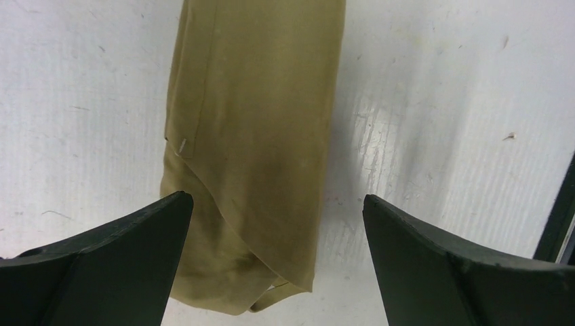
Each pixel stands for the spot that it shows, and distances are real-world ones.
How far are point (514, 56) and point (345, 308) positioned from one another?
174 millimetres

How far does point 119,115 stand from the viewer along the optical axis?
166 mm

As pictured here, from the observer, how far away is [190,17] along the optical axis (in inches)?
5.89

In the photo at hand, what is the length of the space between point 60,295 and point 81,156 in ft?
0.434

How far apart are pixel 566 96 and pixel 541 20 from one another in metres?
0.043

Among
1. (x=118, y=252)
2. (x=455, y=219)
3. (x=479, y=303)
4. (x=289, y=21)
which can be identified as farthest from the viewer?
(x=455, y=219)

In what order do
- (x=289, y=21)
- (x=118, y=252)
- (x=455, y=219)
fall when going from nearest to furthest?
(x=118, y=252)
(x=289, y=21)
(x=455, y=219)

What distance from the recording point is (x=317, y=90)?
0.156 metres

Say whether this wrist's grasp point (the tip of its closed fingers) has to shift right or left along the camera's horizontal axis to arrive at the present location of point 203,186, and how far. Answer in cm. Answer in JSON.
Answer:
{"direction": "left", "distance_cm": 4.0}

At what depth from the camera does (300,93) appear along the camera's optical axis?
156 millimetres

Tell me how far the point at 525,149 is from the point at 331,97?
0.114 metres

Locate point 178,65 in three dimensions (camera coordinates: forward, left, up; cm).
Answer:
(15.4, 5.6, 5.3)

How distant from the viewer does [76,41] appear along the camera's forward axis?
0.158 m

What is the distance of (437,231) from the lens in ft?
0.309

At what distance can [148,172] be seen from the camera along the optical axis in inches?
6.77

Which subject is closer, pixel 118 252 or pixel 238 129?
pixel 118 252

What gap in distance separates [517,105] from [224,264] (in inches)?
7.29

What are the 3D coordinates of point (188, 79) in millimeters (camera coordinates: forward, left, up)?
(152, 50, 46)

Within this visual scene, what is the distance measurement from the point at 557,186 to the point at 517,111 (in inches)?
2.03

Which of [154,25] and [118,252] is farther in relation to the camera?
[154,25]

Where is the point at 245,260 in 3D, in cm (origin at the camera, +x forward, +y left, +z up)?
(16.7, 2.3, -5.3)

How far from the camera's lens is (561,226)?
17.4 cm

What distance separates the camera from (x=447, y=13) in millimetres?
150

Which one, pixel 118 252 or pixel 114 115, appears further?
pixel 114 115

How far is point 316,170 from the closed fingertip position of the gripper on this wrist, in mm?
29

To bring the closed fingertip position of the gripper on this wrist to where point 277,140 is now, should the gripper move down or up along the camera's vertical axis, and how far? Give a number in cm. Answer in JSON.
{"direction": "up", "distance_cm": 3.1}

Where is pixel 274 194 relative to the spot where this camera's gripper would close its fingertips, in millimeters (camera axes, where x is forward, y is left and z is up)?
(11, 1, 2)
